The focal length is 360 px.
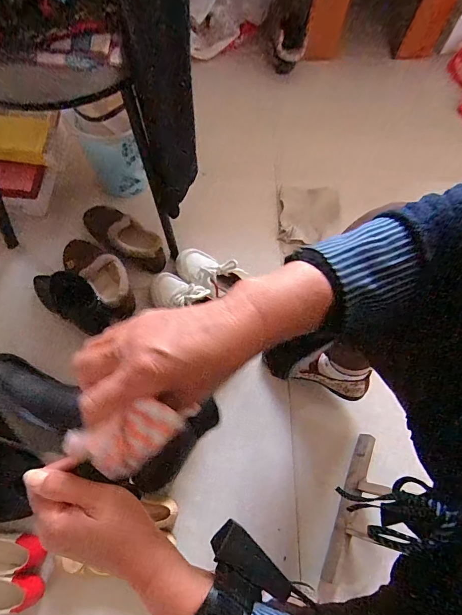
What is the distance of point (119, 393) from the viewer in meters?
0.232

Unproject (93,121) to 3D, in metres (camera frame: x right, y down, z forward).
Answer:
(-0.300, -0.374, 0.857)

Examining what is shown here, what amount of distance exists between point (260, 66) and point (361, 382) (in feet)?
3.080

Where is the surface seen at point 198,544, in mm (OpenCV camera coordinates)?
(-67, 491, 650)

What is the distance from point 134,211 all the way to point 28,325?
1.426 ft

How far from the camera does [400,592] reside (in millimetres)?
278

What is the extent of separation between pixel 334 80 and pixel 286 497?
1163 millimetres

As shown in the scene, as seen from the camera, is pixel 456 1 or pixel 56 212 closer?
pixel 56 212

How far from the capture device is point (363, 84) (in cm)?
125.1

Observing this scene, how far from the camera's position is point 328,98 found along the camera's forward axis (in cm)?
128.1

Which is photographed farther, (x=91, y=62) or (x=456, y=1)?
(x=456, y=1)

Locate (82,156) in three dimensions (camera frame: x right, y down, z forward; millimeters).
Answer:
(-365, -340, 943)

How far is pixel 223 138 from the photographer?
1.363 metres

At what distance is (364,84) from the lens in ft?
4.109

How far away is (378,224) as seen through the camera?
1.069 feet

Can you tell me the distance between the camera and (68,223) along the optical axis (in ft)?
3.441

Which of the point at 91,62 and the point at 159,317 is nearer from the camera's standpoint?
the point at 159,317

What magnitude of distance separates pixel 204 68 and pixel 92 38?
28.35 inches

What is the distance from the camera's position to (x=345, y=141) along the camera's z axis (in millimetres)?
1383

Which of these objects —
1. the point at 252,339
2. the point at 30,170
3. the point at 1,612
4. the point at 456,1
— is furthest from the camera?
the point at 456,1

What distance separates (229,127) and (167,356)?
1.244m

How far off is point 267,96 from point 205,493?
1146 mm

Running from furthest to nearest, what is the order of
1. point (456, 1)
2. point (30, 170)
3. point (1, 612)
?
point (456, 1) > point (30, 170) > point (1, 612)
